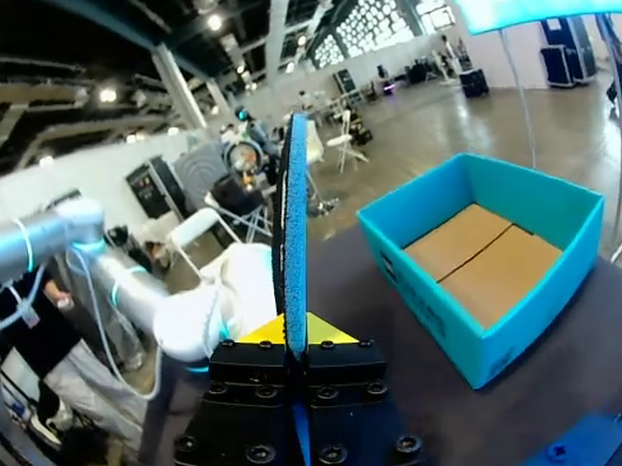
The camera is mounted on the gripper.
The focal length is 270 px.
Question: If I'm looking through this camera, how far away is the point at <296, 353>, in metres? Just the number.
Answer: 0.09

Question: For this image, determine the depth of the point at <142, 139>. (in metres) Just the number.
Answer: 4.72

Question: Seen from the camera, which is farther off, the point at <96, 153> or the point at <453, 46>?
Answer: point at <453, 46>

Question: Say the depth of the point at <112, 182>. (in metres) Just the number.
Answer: 3.67

